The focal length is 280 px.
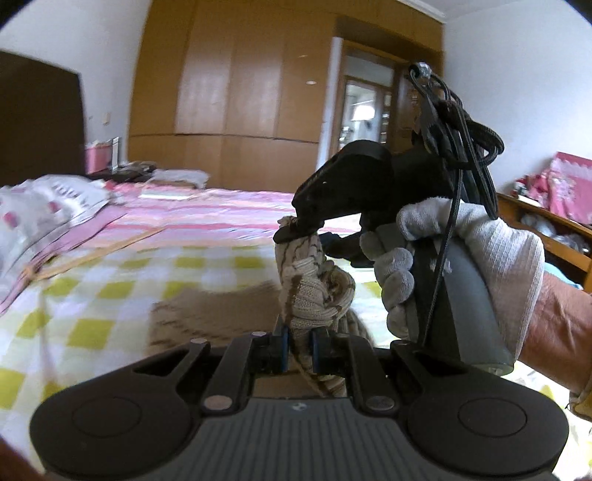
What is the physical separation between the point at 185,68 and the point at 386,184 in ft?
7.872

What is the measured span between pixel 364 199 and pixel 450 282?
8.9 centimetres

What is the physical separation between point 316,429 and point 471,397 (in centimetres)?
4.0

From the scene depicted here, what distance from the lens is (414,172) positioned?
16.0 cm

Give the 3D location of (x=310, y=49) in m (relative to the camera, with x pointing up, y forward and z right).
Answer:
(1.804, 1.909, 0.108)

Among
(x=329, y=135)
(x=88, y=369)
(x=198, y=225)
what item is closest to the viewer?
(x=88, y=369)

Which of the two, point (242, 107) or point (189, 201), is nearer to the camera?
point (189, 201)

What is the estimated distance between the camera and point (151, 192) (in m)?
1.048

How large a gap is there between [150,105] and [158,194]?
55.83 inches

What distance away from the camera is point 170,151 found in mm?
2024

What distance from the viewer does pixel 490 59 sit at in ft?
5.057

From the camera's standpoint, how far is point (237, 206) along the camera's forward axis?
96.4cm

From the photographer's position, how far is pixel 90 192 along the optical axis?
0.629 meters

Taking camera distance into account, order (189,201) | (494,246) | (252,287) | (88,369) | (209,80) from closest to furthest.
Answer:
(494,246), (88,369), (252,287), (189,201), (209,80)

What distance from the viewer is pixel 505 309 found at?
111 mm

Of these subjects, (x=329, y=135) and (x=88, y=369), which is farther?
(x=329, y=135)

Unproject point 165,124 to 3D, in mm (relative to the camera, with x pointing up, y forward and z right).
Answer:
(1099, 1919, -1105)

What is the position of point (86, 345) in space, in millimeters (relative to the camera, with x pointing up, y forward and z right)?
(-105, 244, -251)

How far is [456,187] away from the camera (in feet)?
0.445

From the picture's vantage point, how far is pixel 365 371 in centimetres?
7.4

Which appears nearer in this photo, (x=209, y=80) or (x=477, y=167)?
(x=477, y=167)

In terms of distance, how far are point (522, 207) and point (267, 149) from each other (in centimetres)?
198.9

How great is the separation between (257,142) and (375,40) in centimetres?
184.0
